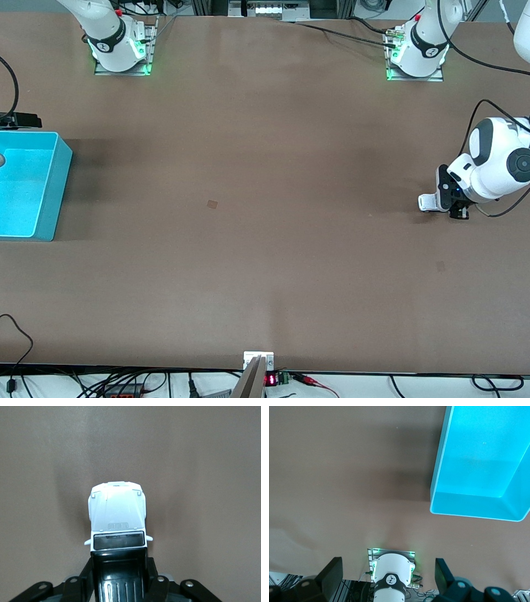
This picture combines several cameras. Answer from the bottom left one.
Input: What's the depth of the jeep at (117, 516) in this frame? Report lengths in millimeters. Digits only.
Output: 133
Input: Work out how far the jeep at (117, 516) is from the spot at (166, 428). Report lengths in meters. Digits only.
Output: 0.104
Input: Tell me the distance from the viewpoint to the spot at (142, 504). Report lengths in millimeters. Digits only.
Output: 140
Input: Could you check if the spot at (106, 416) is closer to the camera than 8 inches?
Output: Yes.
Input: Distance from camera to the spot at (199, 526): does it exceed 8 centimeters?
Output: Yes.
